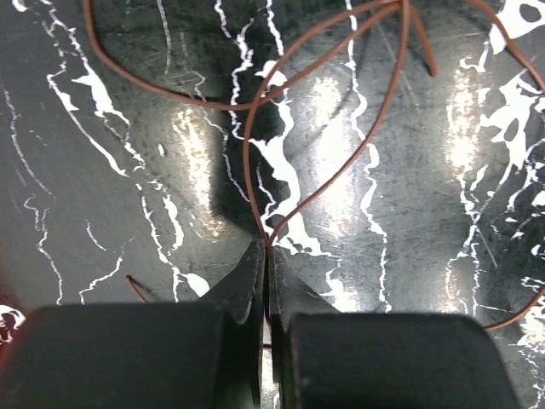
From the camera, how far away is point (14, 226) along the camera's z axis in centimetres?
14.7

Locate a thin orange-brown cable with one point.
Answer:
[247, 136]

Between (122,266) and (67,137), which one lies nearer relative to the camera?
(67,137)

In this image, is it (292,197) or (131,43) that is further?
(292,197)

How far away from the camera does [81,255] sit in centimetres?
15.5

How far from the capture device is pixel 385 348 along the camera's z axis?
0.032 metres

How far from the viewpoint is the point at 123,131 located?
12.9 centimetres

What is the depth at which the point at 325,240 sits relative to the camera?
0.159m

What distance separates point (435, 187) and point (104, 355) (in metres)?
0.148

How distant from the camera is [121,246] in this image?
15.4cm

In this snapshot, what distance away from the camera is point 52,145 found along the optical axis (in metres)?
0.130

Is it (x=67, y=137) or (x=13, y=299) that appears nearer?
(x=67, y=137)

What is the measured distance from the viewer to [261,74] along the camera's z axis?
0.401 feet

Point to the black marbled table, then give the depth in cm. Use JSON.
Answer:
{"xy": [103, 214], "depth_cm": 14.6}

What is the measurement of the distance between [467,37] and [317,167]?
0.237 ft

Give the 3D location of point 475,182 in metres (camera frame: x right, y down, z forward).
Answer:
(0.091, -0.011, 0.148)

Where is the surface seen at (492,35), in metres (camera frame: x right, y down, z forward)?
(0.080, -0.063, 0.120)

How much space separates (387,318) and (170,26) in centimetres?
11.8

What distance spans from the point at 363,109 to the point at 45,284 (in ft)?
0.557
